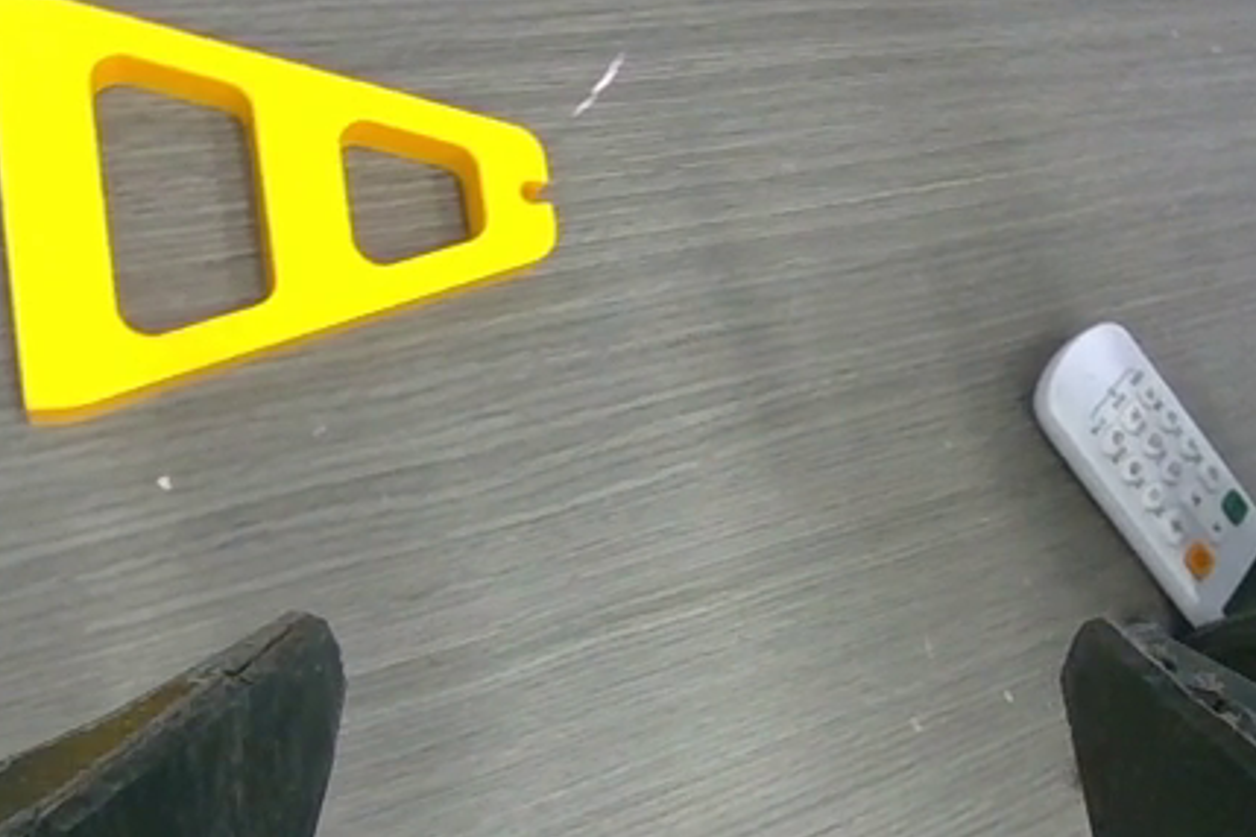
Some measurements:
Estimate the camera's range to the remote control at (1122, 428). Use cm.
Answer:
Around 39.5 centimeters
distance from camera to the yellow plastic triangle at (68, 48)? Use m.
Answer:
Around 0.279 meters
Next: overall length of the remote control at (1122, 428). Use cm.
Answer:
Around 9.6 centimeters
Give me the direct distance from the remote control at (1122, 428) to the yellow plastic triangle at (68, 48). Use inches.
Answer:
Around 11.9 inches
